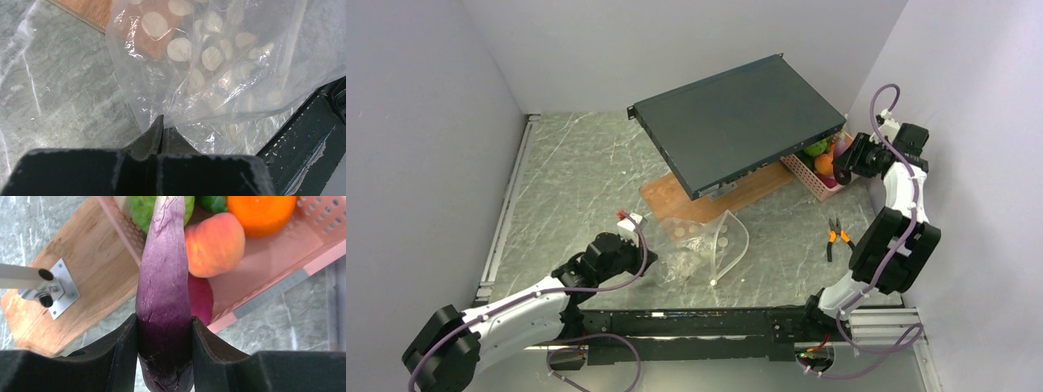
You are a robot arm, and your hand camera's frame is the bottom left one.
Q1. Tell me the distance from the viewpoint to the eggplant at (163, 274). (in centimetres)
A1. 11.8 cm

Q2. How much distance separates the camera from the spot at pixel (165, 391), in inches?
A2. 5.0 in

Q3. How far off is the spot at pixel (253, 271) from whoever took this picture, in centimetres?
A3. 26.7 cm

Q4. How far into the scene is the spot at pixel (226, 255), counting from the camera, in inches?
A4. 7.9 in

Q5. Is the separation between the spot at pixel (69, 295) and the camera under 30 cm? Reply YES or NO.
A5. NO

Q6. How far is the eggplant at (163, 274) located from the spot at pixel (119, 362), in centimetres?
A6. 6.1 cm

